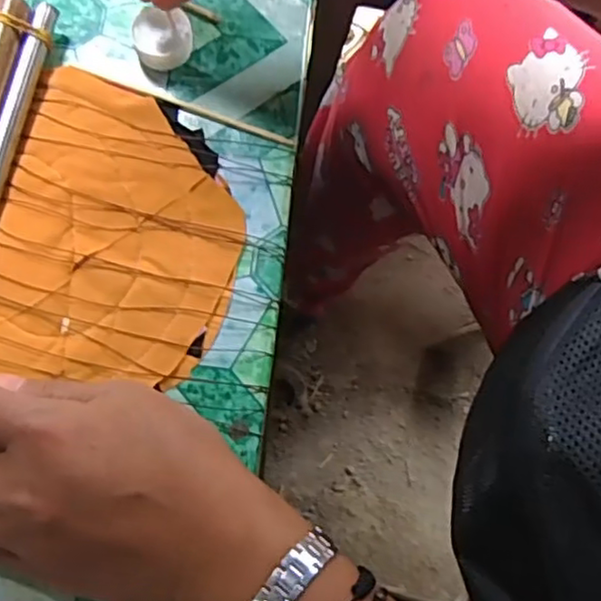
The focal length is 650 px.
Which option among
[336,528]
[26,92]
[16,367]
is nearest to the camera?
[16,367]

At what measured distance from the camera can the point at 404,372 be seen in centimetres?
91.2

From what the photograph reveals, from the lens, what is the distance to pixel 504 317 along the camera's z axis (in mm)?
459

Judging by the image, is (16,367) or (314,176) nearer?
(16,367)

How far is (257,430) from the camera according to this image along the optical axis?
29.1cm

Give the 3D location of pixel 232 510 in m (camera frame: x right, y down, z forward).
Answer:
(-0.026, 0.081, 0.244)

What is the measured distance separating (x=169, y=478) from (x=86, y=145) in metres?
0.173

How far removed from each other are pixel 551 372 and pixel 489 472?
0.224 ft

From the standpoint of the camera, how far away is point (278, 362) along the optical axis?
2.910ft

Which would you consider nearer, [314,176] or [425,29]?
[425,29]

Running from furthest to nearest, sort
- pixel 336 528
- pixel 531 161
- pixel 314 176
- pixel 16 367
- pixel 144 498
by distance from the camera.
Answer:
pixel 336 528 > pixel 314 176 > pixel 531 161 > pixel 16 367 > pixel 144 498

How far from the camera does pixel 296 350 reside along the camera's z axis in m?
0.900

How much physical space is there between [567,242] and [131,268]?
26.7 centimetres

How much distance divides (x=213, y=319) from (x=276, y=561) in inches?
4.49

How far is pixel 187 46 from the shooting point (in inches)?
13.21

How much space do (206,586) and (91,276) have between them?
0.484 ft

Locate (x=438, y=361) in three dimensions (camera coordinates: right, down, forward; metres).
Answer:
(0.192, 0.087, 0.916)

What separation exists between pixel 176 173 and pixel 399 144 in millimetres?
208

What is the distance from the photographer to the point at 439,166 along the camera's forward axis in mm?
455

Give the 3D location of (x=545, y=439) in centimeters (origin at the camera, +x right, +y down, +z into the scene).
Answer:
(11.1, 6.4, 29.7)

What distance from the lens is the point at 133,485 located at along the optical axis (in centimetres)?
23.6

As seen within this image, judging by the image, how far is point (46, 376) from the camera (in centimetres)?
28.7
